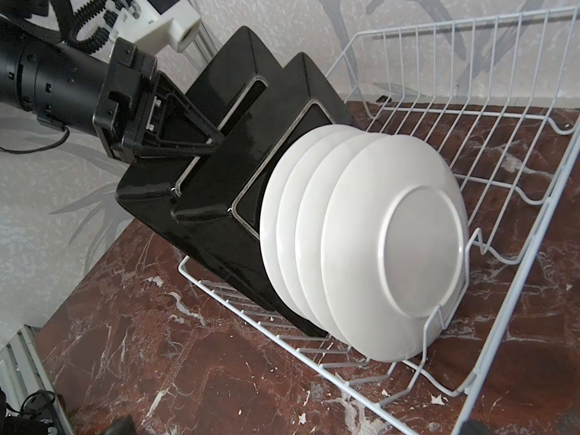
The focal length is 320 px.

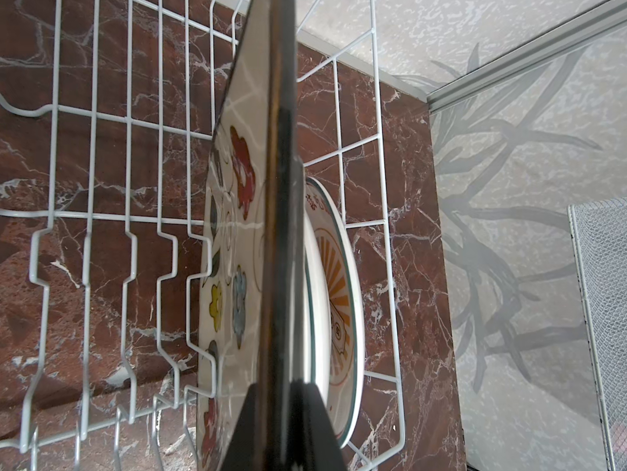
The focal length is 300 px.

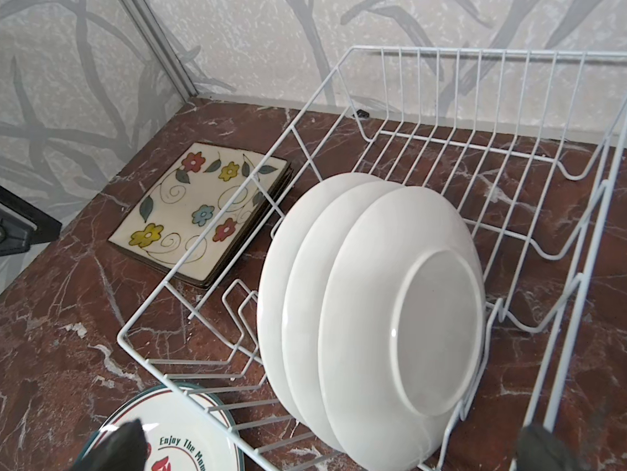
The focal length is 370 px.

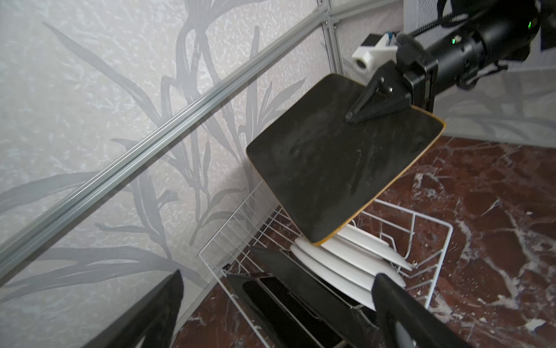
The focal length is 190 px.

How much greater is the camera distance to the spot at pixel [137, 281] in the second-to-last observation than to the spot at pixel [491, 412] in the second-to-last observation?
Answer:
23.5 cm
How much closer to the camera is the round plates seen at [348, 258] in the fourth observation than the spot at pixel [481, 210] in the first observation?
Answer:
10.0 cm
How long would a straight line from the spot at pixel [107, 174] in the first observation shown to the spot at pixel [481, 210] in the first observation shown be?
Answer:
75.7 cm
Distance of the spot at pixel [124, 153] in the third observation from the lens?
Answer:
81.8 cm
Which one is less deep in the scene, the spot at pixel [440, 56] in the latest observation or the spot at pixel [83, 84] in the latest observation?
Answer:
The spot at pixel [440, 56] in the latest observation
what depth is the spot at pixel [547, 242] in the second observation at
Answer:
55.9 cm
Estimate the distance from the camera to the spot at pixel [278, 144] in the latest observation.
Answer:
31.6 cm
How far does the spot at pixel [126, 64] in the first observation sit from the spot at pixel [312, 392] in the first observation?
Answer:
34.6 cm
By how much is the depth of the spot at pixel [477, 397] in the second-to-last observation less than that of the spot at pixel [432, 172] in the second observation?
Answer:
28.0 cm
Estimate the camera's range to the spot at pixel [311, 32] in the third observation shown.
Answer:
59.8 cm
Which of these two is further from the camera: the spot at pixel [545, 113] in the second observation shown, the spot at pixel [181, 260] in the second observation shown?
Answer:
The spot at pixel [545, 113] in the second observation shown
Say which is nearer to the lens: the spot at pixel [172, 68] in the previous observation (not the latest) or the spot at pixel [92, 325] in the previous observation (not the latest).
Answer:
The spot at pixel [92, 325] in the previous observation (not the latest)
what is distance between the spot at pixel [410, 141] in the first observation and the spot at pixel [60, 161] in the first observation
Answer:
71.2 cm
